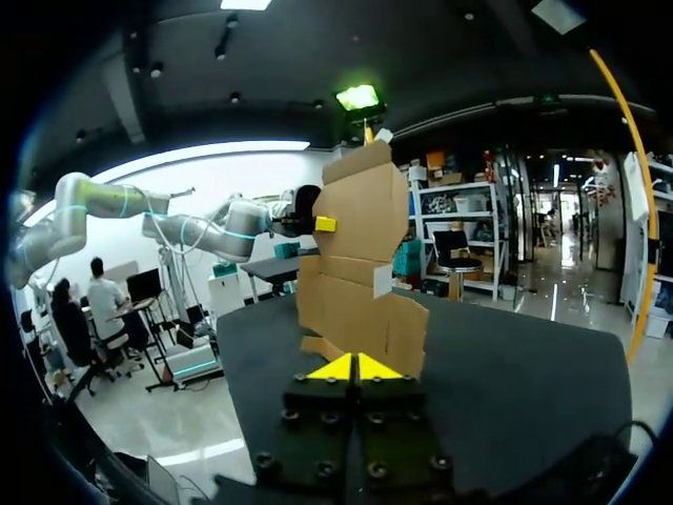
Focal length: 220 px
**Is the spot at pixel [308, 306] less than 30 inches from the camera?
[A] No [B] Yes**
[B]

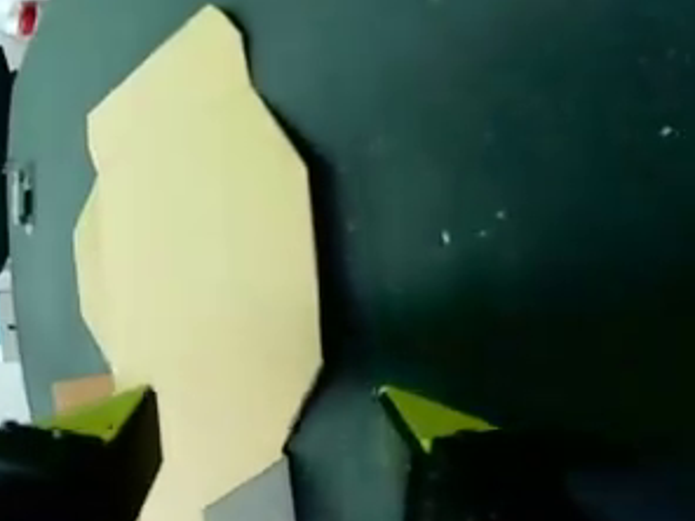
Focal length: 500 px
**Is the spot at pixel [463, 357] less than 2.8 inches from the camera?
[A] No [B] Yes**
[A]

